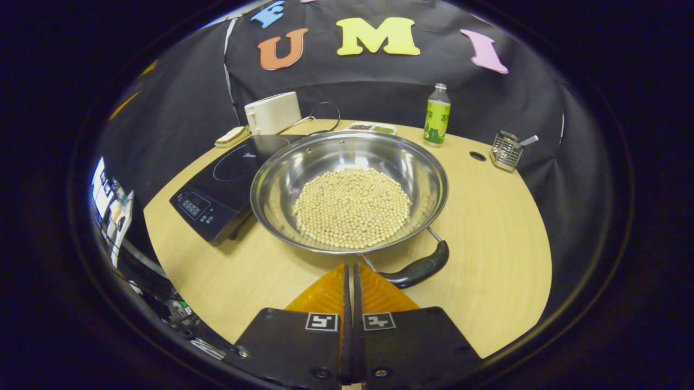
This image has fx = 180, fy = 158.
Q1. Please compare point [237, 296] and point [325, 126] and say which is nearer to the camera.
A1. Point [237, 296] sits closer.

Q2. what is distance of point [240, 273] to the camera
Use inches.
A2. Roughly 8in.

Q3. Say the depth of point [371, 220]. Use inches.
A3. Approximately 9in.

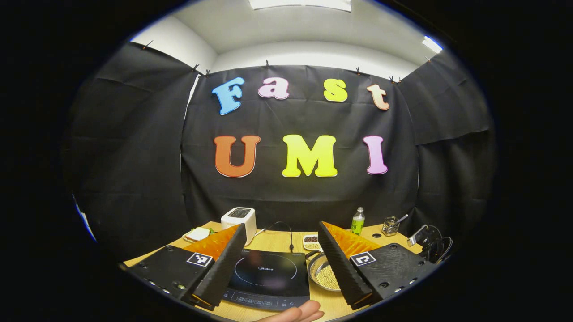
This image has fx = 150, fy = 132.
Q4. Please compare point [373, 188] and point [205, 239] and say which is nearer to the camera.
A4. Point [205, 239] sits closer.

Q5. what is distance of point [315, 107] to the camera
Use inches.
A5. Roughly 34in.

Q6. Say the depth of point [230, 249]. Use inches.
A6. Approximately 3in.

